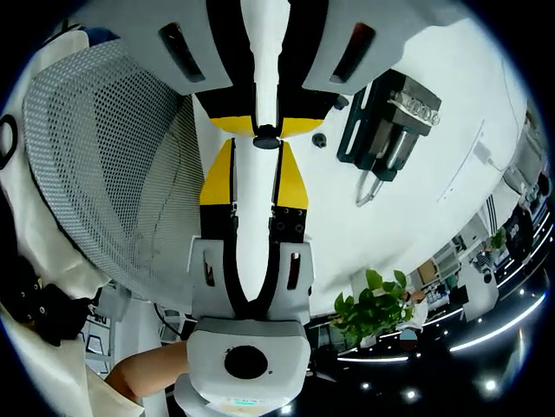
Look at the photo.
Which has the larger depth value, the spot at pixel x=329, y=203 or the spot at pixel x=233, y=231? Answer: spot at pixel x=329, y=203
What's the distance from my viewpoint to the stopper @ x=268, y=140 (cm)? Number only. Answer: 11.7
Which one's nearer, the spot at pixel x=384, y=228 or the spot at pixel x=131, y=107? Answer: spot at pixel x=131, y=107
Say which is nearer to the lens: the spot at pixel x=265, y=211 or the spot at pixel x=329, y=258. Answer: spot at pixel x=265, y=211
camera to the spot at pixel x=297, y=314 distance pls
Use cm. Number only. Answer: 11.4
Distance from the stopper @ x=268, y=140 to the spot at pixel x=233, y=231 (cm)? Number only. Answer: 6.5
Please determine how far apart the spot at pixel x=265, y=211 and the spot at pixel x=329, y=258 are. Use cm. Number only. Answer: 29.7
